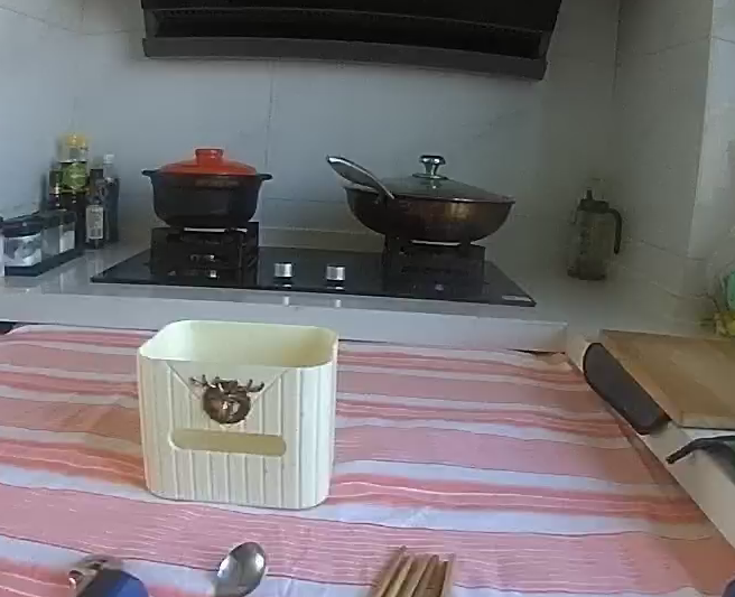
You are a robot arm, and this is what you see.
<question>Which of the surface at (x=257, y=345) and the surface at (x=71, y=570) is at the greater distance from the camera?</question>
<answer>surface at (x=257, y=345)</answer>
<question>Calculate the distance from the surface at (x=633, y=543) to the surface at (x=461, y=295). (Unit: inches)</question>
<answer>27.0</answer>
<question>Is the surface at (x=461, y=295) less than 100 inches out from the lens?</question>
<answer>yes</answer>
<question>What's the range from the camera to the surface at (x=468, y=104) (inches)?</question>
<answer>59.7</answer>
<question>Estimate how far the surface at (x=468, y=104) lies from the surface at (x=257, y=345) in the physical scene. (Unit: inches)</question>
<answer>41.5</answer>
<question>Out of the surface at (x=633, y=543) and the surface at (x=160, y=75), which one is the farther away?</question>
<answer>surface at (x=160, y=75)</answer>
<question>Kindly provide the distance between the surface at (x=71, y=570) and the surface at (x=160, y=75). (Unit: inches)</question>
<answer>51.5</answer>
<question>The surface at (x=65, y=55) — depth (inches)?</question>
<answer>55.3</answer>
